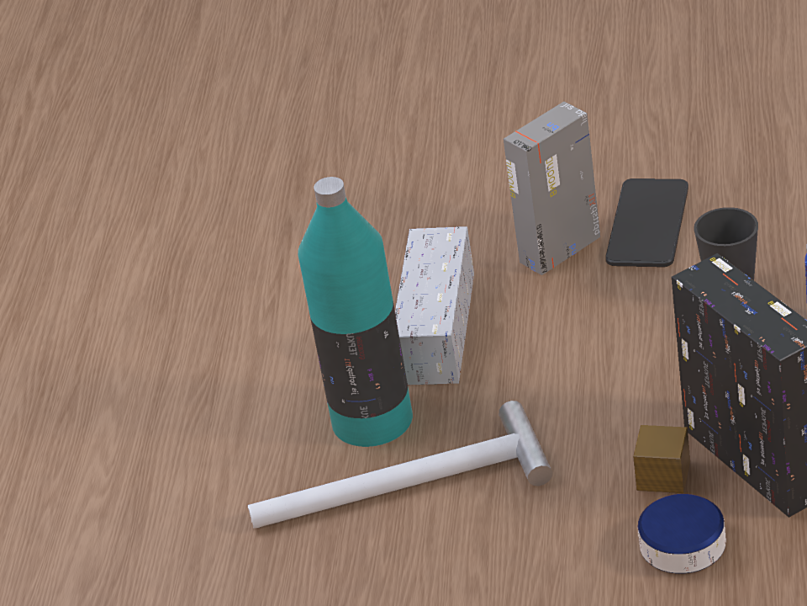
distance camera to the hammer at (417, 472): 2.66 m
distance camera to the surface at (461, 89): 3.24 m
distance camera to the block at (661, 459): 2.58 m
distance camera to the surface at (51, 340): 2.95 m
